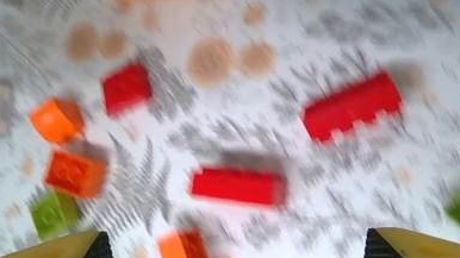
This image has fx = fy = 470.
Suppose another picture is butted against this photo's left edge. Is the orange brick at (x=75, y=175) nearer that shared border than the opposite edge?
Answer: yes
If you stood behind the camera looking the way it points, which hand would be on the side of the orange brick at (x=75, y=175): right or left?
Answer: left
